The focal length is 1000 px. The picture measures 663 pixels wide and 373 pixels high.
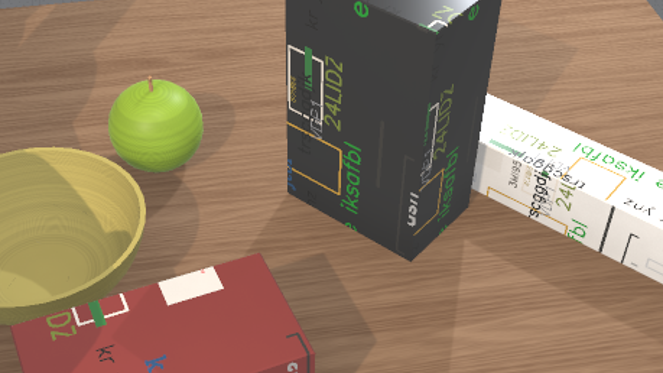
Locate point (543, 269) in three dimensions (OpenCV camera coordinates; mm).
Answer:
(126, 49, 589)

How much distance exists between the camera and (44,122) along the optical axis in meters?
0.684

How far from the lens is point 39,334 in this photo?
46.1 centimetres

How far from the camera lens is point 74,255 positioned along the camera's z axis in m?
0.584

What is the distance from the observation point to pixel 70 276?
0.571m

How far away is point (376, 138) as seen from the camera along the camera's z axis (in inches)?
21.75

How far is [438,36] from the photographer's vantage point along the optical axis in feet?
1.603

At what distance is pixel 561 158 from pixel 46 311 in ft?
1.023

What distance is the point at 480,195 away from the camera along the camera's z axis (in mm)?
637

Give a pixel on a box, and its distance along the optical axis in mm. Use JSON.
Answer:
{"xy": [604, 198], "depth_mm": 578}

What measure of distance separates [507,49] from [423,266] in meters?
0.240

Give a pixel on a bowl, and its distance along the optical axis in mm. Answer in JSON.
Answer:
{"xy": [29, 233], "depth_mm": 594}

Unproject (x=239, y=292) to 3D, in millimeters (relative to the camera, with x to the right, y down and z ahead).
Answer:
(-45, 52, 483)

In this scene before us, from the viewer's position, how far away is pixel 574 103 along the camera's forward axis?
71.2 cm
